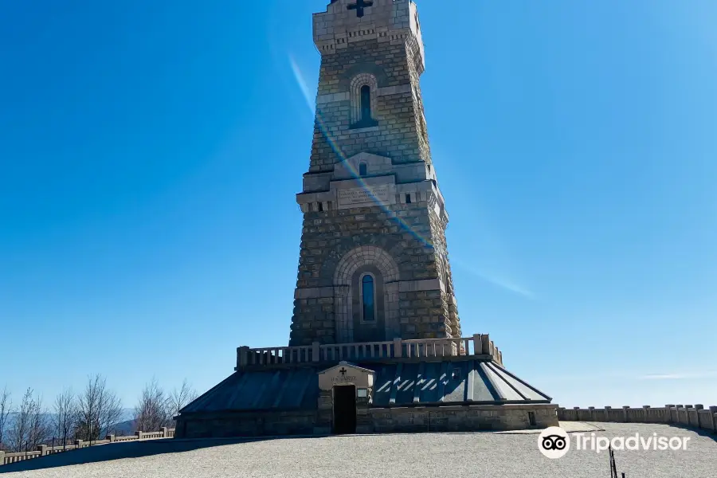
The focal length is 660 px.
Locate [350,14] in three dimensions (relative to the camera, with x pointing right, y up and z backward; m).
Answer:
(-0.43, 11.66, -34.19)

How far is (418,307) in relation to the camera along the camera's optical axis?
28906 millimetres

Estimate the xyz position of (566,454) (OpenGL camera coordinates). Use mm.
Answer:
(5270, -5452, -16641)

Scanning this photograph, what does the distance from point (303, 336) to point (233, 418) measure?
588cm

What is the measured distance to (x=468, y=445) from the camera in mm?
18609

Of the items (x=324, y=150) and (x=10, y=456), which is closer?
(x=10, y=456)

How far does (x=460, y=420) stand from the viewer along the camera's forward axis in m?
23.2

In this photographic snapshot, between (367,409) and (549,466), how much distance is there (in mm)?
10415

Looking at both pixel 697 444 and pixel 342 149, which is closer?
pixel 697 444

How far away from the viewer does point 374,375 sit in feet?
83.7

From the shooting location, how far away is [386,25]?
33562mm

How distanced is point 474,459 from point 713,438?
927 cm

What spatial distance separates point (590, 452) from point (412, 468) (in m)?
5.35

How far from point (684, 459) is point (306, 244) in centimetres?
1928

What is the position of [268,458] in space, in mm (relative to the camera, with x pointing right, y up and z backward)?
(-2336, -5719, -17141)

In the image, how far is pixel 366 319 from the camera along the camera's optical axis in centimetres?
2994

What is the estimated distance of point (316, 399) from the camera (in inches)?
985

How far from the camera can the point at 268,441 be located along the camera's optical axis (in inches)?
839

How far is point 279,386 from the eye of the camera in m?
26.4

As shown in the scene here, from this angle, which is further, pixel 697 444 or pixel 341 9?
pixel 341 9

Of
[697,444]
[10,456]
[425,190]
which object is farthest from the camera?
[425,190]

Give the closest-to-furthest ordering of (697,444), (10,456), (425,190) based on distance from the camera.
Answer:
(697,444)
(10,456)
(425,190)

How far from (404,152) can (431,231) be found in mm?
4326
